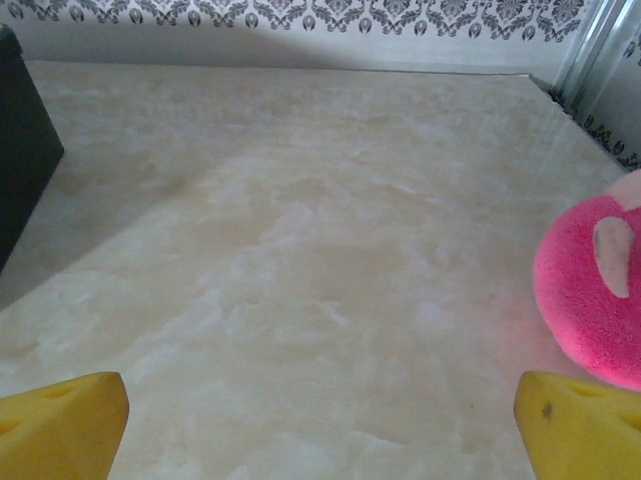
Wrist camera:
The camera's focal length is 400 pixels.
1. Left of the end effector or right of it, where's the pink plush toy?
right
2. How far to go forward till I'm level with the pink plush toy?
70 millimetres
